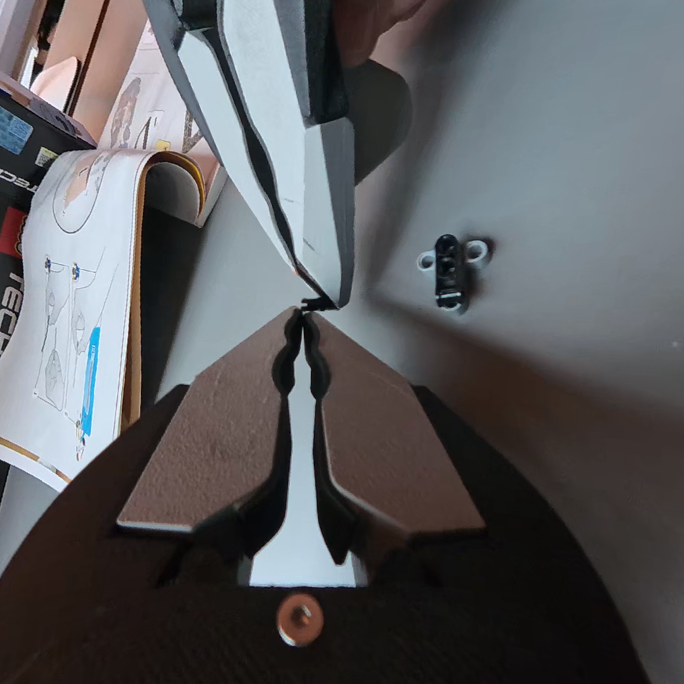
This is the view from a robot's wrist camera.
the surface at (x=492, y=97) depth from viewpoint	6.0 inches
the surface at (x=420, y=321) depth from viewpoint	5.8 inches
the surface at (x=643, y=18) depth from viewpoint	5.2 inches
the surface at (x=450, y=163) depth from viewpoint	6.1 inches
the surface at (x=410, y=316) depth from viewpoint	5.9 inches
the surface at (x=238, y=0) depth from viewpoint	3.8 inches
